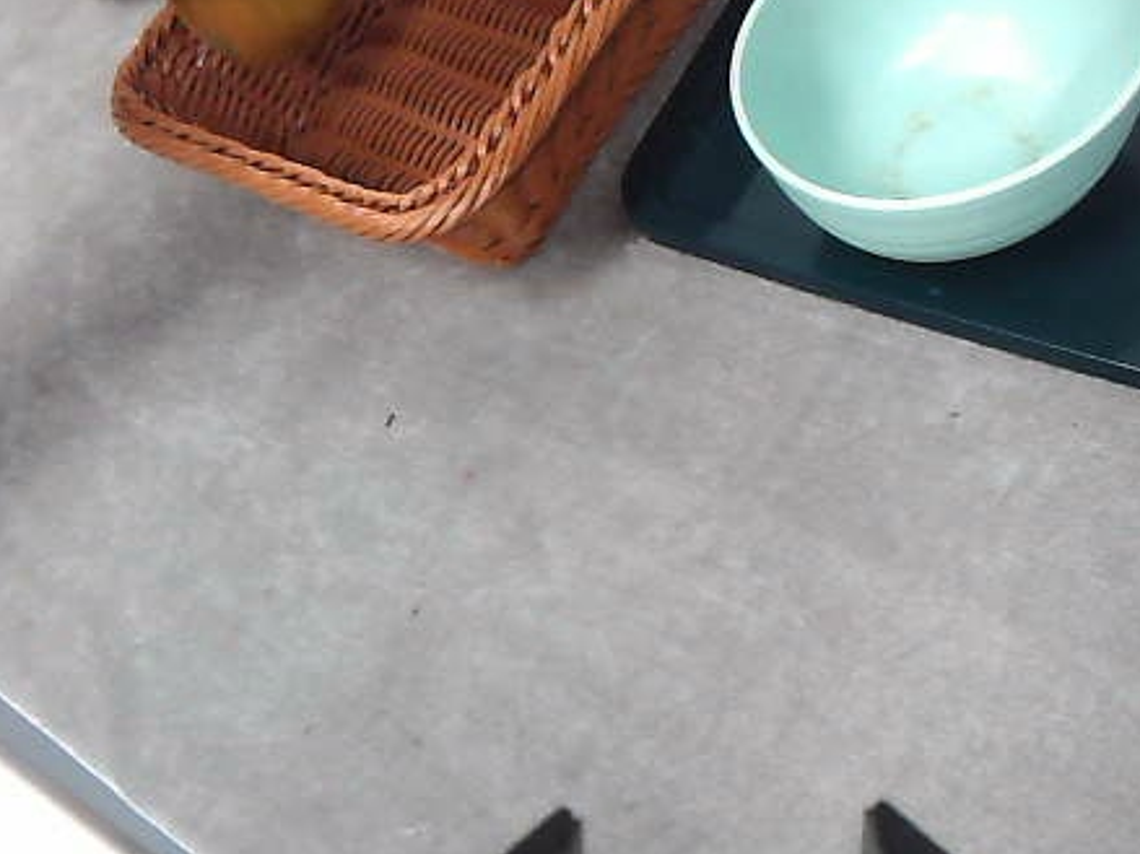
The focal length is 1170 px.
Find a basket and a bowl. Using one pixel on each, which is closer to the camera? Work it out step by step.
Basket: pixel (445, 120), depth: about 45.8 cm
Bowl: pixel (936, 99), depth: about 38.4 cm
Compare the depths: 38.4 < 45.8
Answer: bowl
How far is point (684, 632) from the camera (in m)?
0.346
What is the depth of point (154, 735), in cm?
39.3
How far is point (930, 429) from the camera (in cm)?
34.8
